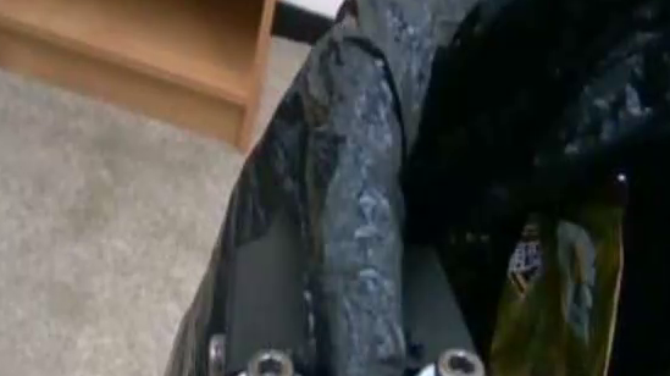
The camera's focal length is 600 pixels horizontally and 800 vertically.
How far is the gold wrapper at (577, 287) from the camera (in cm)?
19.8
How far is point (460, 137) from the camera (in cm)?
19.3
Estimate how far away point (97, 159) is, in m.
0.76
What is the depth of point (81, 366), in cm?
56.8
